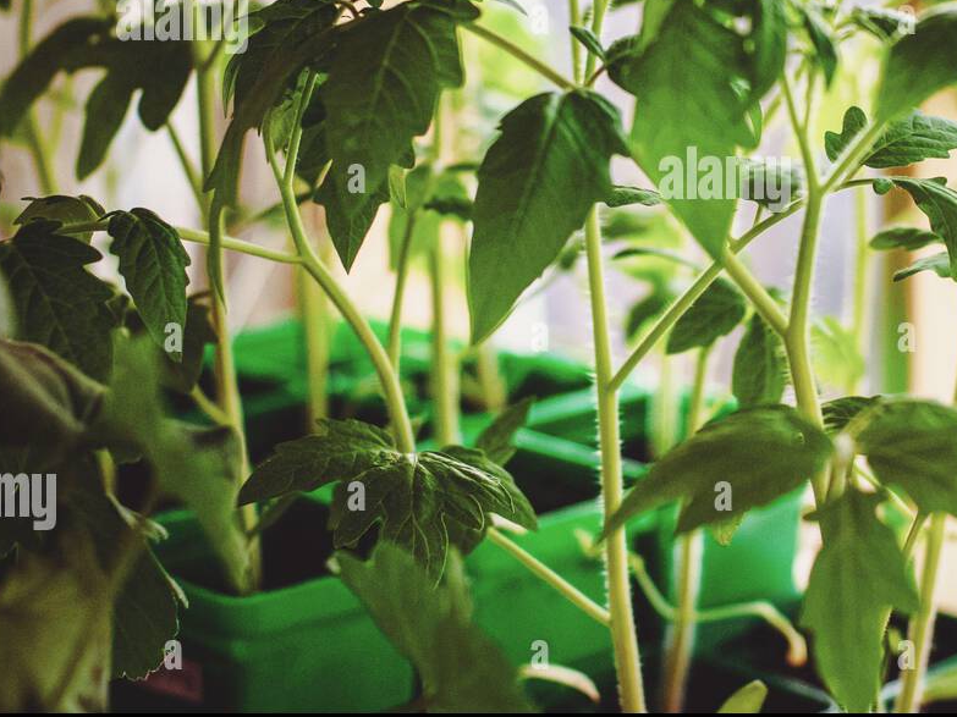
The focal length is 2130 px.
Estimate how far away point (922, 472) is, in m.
0.481
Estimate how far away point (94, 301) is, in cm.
52.6
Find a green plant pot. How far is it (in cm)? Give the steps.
Position in the image: (274, 632)
Endpoints: (163, 562), (413, 676)
Size in pixels = sqrt((413 - 163)^2 + (676 - 562)^2) = 275 px
Actual size ≈ 8.5 cm
Distance from the camera = focal length * actual size / size in pixels = 2130 * 8.5 / 275 = 65.8 cm
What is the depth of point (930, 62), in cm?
47.2
